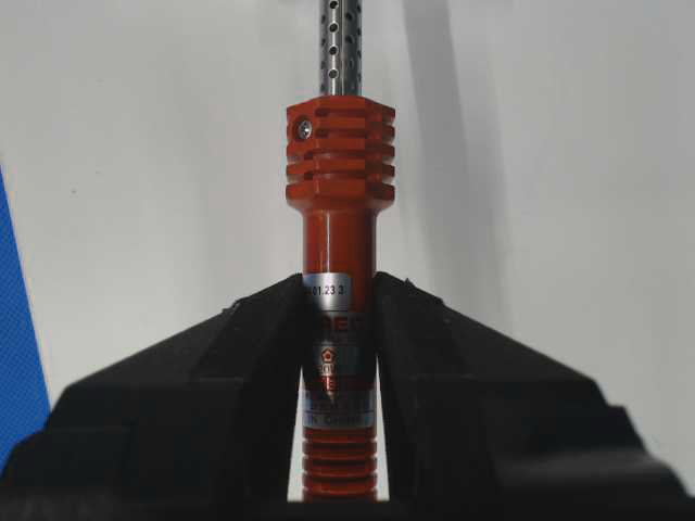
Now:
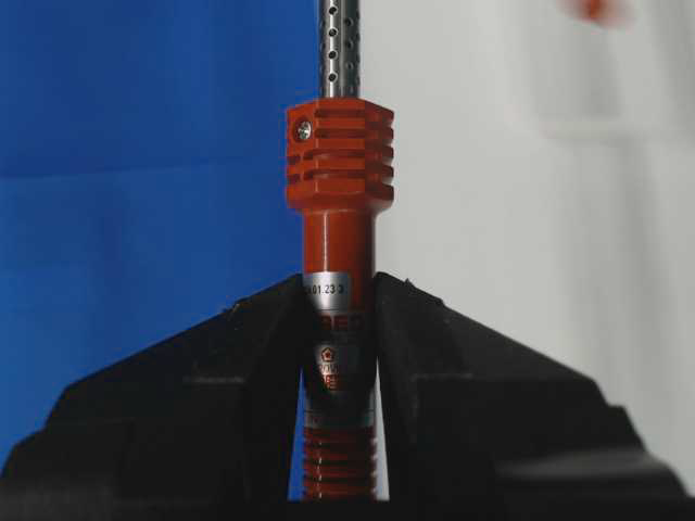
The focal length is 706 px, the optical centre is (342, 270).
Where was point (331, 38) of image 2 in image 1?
moved
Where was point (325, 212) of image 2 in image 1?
moved
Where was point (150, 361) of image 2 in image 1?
on the gripper
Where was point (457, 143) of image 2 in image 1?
[143, 15]
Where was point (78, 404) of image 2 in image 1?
on the gripper
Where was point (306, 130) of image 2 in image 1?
moved
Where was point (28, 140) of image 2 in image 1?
out of view
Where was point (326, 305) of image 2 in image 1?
moved
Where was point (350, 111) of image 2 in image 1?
moved
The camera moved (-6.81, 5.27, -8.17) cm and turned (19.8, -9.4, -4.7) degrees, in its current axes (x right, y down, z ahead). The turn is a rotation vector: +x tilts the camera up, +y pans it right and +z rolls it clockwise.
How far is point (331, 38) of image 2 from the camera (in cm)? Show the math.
In image 1: it moved, so can't triangulate
Depth by eye ≈ 15.7 cm
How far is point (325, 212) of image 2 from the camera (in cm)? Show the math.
In image 1: it moved, so can't triangulate
Depth by eye ≈ 15.4 cm
